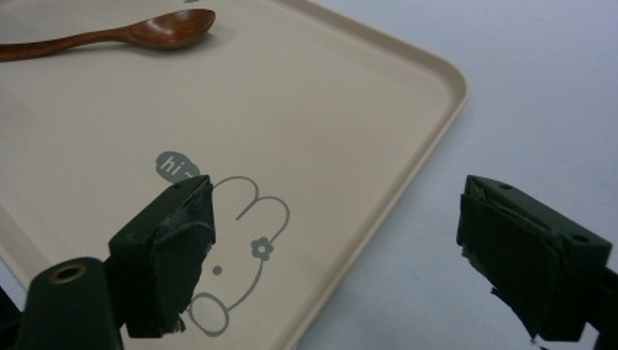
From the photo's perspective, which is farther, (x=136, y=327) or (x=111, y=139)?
(x=111, y=139)

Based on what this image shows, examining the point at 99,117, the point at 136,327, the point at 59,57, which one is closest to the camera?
the point at 136,327

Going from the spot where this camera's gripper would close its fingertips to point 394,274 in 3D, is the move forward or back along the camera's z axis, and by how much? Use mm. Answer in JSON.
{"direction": "forward", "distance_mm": 44}

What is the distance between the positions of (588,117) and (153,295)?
28.2 cm

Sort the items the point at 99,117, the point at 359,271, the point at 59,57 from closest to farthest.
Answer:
the point at 359,271, the point at 99,117, the point at 59,57

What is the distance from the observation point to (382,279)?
15.5 cm

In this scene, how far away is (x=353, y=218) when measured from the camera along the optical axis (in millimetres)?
173

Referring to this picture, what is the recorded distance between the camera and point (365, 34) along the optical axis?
0.255 metres

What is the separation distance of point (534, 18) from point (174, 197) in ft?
1.147

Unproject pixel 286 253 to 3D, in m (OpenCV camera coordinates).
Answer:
(-0.011, 0.040, 0.162)

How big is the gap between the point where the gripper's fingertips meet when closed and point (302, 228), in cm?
6.2

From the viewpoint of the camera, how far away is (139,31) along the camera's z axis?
24.5 cm

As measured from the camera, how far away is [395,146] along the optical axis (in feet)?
0.656

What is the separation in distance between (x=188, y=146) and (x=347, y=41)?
0.152 meters

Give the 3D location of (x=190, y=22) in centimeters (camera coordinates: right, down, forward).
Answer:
(-9.4, -12.0, 24.9)

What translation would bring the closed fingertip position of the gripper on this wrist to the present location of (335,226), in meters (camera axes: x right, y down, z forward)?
(0.006, 0.021, 0.058)

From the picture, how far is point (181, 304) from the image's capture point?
0.076 metres

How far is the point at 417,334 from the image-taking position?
0.142 m

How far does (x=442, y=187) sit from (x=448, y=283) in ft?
0.184

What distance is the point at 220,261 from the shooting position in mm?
159

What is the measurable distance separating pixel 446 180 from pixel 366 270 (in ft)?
0.249

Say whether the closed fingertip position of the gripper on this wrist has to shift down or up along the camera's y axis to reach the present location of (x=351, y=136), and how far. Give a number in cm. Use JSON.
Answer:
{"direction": "up", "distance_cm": 3.1}

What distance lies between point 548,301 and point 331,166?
134 millimetres

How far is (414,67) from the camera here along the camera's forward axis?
0.786 ft

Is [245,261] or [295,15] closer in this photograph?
[245,261]

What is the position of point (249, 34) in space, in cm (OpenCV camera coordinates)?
(-4.8, -11.6, 26.2)

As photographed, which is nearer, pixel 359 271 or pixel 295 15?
pixel 359 271
